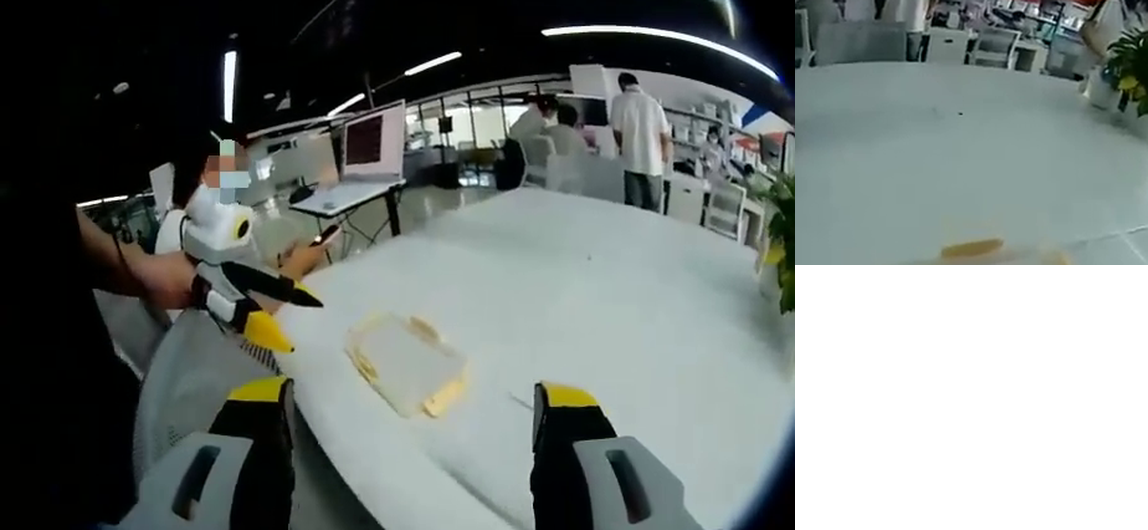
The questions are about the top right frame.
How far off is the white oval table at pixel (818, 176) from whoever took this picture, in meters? 0.362 m
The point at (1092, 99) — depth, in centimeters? 102.4 cm
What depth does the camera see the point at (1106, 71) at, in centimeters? 95.5 cm
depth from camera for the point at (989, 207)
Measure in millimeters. 344 mm
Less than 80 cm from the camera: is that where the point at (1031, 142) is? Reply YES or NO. YES
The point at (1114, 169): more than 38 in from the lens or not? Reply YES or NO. NO
